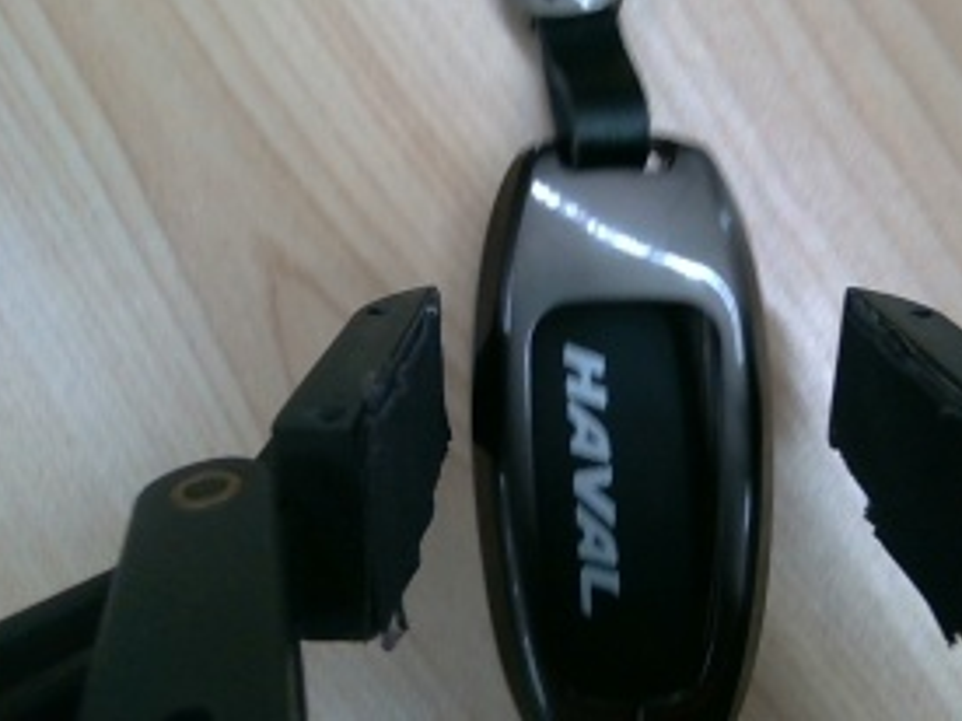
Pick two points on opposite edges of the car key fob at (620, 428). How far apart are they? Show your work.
Real size ≈ 4.0 cm
Edges: (474, 428), (764, 428)
Apparent size = 764 - 474 = 290 px
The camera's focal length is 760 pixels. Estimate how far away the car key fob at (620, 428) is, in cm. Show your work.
Depth = focal length * real size / apparent size = 760 * 4.0 / 290 = 10.5 cm
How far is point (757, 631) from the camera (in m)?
0.107
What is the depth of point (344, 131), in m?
0.119
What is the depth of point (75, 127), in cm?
11.8
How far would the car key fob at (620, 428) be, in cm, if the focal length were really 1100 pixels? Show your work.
Depth = focal length * real size / apparent size = 1100 * 4.0 / 290 = 15.2 cm
